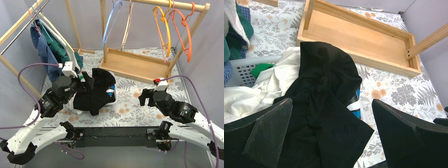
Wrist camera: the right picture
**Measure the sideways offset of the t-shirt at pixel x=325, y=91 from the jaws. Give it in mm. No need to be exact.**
18 left

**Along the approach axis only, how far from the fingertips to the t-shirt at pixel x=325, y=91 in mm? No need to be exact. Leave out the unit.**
109

